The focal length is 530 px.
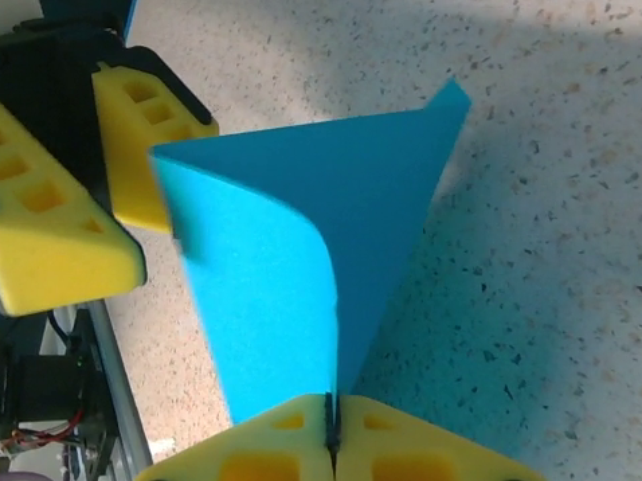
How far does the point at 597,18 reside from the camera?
0.146 meters

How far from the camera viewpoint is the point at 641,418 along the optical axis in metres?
0.125

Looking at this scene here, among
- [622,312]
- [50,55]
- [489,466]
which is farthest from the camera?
[50,55]

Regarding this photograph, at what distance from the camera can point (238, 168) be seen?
0.119 meters

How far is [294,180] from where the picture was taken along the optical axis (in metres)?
0.114

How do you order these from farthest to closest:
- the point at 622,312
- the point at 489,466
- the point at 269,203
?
the point at 622,312 → the point at 269,203 → the point at 489,466

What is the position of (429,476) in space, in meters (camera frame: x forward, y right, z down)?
(0.072, 0.015, 0.032)

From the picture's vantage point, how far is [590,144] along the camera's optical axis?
0.143 meters

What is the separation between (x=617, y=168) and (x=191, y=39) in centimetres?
38.3

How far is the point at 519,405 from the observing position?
0.496ft

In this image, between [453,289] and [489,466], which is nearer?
[489,466]

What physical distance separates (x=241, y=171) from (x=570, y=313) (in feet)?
0.315

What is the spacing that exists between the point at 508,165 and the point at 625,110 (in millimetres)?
37

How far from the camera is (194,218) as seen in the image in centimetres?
13.3

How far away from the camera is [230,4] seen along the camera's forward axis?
0.375 metres

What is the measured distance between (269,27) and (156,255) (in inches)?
8.29

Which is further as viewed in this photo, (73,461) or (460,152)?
(73,461)

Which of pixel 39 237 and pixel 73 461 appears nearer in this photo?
pixel 39 237

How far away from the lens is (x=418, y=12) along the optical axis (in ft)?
0.681

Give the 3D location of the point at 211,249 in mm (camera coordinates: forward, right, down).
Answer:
(134, -28, 2)

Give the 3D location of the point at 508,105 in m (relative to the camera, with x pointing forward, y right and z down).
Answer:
(0.167, 0.060, -0.044)

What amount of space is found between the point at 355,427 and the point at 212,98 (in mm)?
337

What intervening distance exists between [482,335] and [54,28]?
17.6 centimetres
